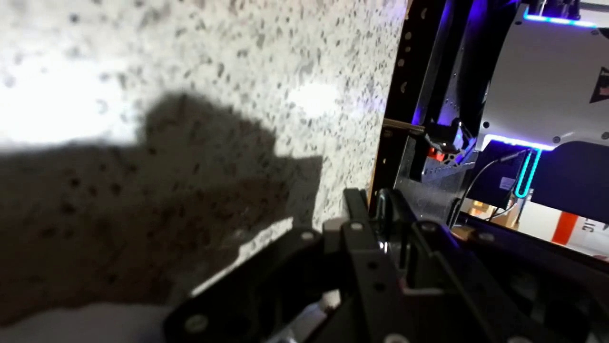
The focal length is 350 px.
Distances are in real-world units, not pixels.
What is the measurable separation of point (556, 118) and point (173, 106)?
0.438 m

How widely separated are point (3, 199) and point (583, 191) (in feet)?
2.953

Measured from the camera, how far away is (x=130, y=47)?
0.079 metres

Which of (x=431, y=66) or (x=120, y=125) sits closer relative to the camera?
(x=120, y=125)

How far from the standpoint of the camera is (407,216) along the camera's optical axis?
138mm

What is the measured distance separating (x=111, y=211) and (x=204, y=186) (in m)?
0.030

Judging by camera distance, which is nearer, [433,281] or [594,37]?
[433,281]

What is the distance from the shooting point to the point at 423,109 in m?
0.341

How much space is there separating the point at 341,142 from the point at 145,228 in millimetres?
115

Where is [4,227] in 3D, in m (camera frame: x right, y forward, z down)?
(-0.059, 0.069, 0.011)

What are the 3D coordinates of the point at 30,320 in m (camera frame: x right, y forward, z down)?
(-0.062, 0.078, 0.033)

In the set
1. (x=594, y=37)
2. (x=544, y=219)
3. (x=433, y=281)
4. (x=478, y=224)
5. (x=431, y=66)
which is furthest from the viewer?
(x=544, y=219)

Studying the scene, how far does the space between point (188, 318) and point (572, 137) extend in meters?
0.468

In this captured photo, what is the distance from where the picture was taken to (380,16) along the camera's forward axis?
183 millimetres

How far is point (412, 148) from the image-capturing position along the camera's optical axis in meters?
0.347

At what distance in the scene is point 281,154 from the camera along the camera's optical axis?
143 millimetres

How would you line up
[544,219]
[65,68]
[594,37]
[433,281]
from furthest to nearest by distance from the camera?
[544,219]
[594,37]
[433,281]
[65,68]

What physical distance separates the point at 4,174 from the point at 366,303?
0.079m

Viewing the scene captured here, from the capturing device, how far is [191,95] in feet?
0.318

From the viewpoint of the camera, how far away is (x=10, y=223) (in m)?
0.069

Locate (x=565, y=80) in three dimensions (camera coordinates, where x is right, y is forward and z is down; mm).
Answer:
(279, 378, -99)

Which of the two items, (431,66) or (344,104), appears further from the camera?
(431,66)

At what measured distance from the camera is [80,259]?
0.084 m
